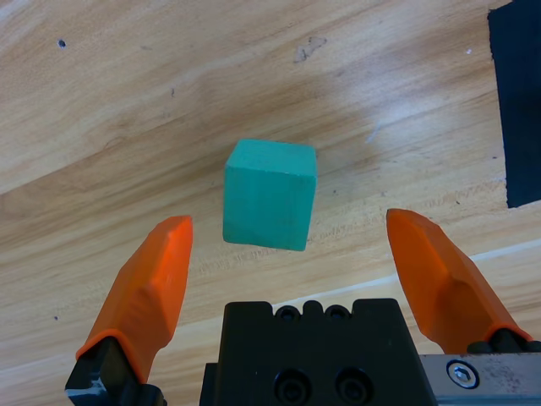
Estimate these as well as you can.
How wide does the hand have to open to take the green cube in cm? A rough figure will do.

4

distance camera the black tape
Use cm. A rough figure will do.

16

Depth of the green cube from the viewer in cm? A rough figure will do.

15

